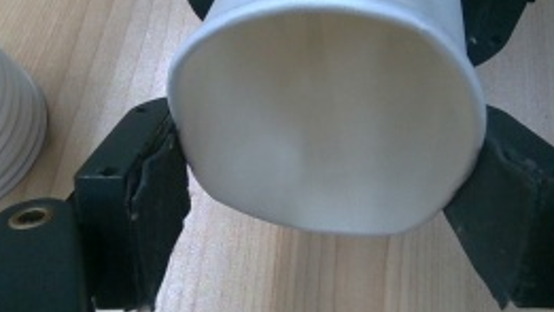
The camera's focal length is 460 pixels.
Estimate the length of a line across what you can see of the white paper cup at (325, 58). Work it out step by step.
Physical size ≈ 4.6 cm
Opposite edges: (175, 58), (465, 58)
Size in the image = 465 − 175 = 290 px
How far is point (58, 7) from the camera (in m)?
0.216
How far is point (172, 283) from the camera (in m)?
0.166
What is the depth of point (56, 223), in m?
0.068
